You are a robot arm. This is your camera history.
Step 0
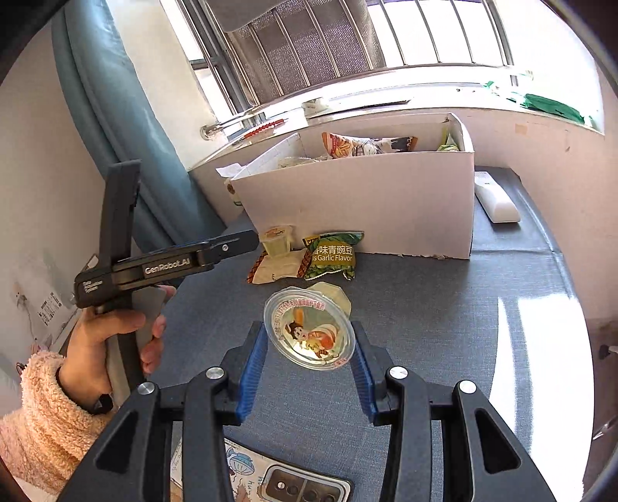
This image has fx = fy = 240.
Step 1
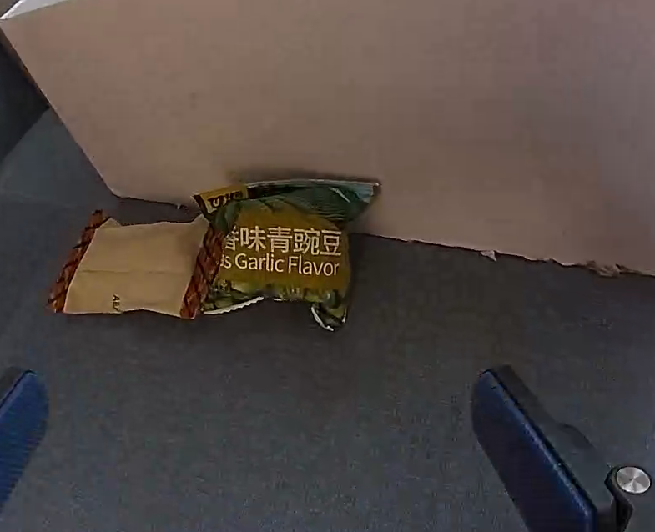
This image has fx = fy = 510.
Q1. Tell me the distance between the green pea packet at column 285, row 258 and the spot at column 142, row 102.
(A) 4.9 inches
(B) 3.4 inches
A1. (B)

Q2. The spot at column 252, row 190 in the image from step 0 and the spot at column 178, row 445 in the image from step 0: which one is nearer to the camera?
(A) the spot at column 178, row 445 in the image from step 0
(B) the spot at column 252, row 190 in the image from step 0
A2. (A)

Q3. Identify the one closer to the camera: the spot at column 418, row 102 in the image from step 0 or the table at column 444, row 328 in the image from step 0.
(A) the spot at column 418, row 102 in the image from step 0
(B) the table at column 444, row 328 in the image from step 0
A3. (B)

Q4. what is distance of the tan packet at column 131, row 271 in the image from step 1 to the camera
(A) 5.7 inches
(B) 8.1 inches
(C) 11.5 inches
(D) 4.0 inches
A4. (B)

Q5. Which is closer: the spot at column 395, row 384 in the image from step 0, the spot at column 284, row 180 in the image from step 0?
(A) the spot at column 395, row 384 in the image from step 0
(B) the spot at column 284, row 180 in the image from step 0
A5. (A)

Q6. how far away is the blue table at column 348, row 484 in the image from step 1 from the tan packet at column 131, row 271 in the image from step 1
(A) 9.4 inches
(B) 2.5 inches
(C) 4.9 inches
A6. (C)

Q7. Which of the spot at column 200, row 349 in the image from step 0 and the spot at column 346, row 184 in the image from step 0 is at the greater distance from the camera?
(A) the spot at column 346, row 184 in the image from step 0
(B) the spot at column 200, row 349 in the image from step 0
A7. (B)

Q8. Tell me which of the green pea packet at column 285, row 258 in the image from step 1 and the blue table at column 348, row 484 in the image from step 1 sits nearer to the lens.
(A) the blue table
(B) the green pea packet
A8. (A)

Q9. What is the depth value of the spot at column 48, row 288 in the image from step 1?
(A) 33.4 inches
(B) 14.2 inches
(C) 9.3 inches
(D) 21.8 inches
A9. (C)

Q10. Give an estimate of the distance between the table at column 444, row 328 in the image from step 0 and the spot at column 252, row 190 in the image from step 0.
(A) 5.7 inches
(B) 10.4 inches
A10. (B)

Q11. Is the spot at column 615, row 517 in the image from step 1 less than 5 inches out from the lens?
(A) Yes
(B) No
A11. (A)

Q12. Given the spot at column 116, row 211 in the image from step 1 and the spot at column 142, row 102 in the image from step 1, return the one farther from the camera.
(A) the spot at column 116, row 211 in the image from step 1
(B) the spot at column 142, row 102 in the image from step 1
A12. (A)

